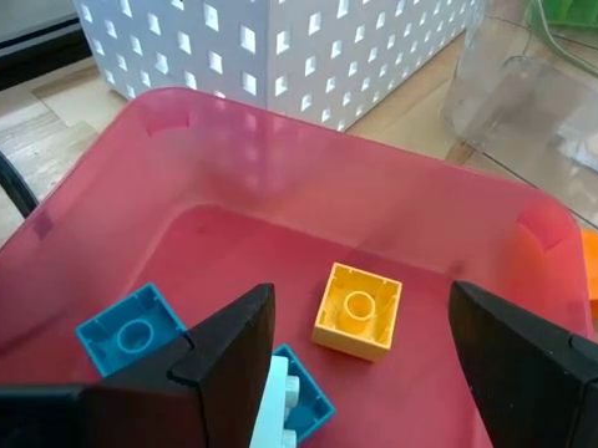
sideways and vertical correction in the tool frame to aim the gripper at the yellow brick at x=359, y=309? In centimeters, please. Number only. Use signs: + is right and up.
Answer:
0.3, -3.7
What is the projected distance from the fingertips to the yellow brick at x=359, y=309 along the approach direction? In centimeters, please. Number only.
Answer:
5.5
